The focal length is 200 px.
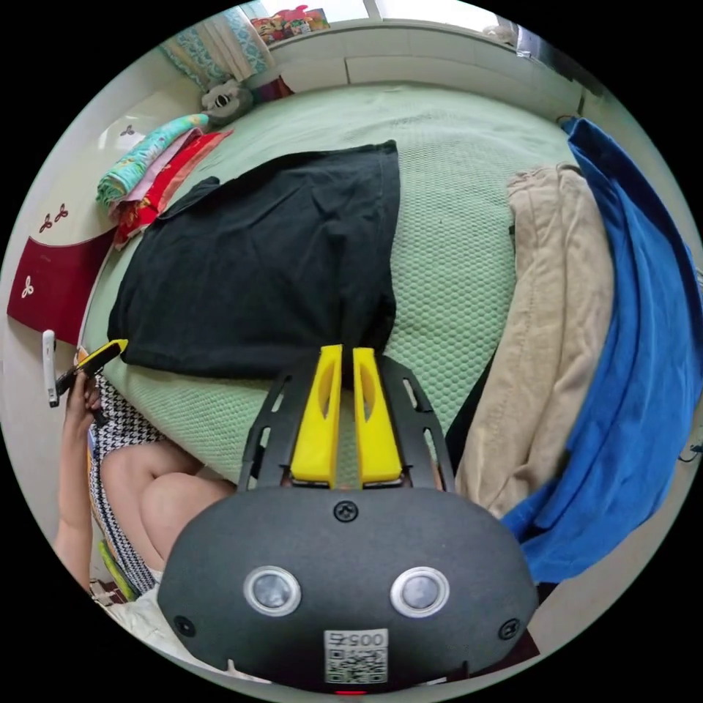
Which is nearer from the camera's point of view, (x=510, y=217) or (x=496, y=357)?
(x=496, y=357)

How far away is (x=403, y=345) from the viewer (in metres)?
0.191

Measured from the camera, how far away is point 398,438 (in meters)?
0.071

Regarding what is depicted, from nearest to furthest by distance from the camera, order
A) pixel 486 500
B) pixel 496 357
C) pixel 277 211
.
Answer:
pixel 486 500, pixel 496 357, pixel 277 211

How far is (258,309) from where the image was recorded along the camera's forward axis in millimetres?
218

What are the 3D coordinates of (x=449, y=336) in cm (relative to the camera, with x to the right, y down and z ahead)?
(9.0, -1.8, 18.2)

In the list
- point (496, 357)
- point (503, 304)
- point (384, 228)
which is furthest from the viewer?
point (384, 228)

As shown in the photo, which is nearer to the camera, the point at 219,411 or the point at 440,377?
the point at 440,377

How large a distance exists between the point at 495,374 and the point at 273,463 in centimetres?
14.1

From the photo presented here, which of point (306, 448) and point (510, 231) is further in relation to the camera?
point (510, 231)

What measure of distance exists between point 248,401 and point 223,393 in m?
0.041

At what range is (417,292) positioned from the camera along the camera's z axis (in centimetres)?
19.6

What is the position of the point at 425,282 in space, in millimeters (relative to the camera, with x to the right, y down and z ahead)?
(73, -75, 196)

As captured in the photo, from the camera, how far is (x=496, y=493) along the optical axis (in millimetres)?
90

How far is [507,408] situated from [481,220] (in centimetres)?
23.2

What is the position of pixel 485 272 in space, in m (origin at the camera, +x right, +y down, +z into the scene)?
(0.140, -0.089, 0.183)

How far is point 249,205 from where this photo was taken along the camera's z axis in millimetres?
265

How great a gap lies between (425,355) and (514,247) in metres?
0.178

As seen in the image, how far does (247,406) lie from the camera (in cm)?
20.4

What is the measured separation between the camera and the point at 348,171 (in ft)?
0.797

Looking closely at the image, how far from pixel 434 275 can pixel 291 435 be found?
0.656 feet

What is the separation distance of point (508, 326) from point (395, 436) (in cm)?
12.8

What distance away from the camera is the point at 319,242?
0.717 feet
